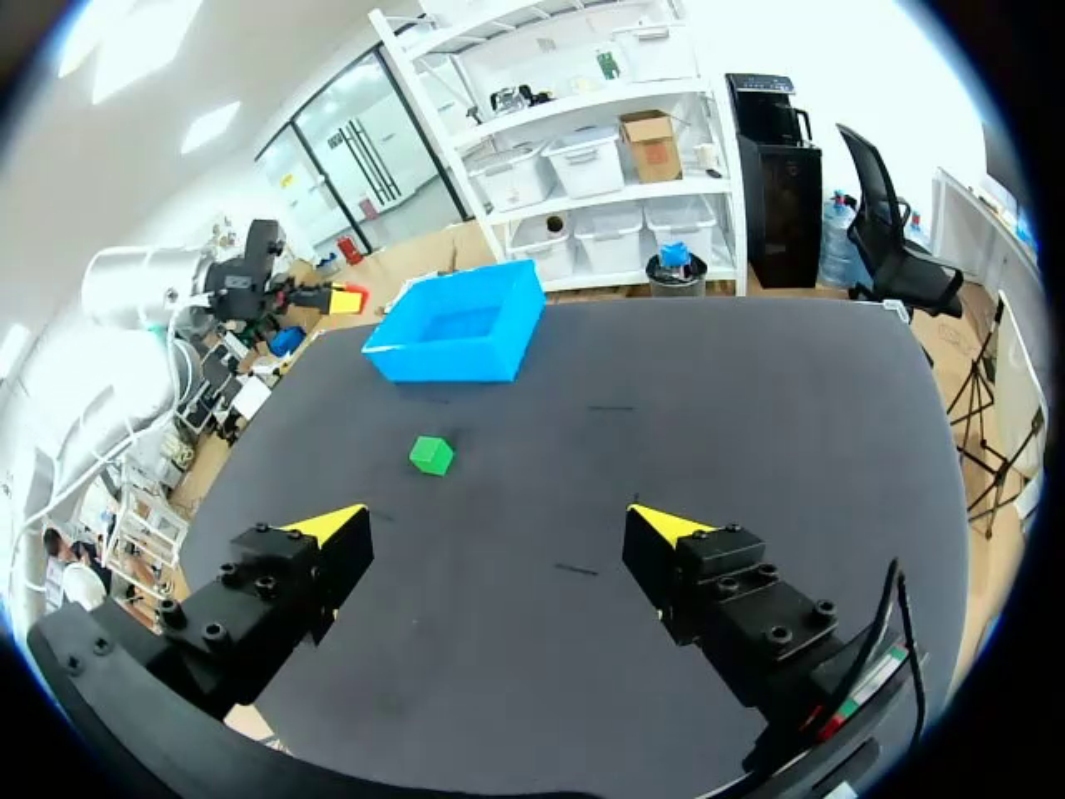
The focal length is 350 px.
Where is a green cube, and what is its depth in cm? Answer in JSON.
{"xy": [433, 455], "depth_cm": 34.8}
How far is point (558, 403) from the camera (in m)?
0.370
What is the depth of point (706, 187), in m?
1.012
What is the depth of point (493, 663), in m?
0.212
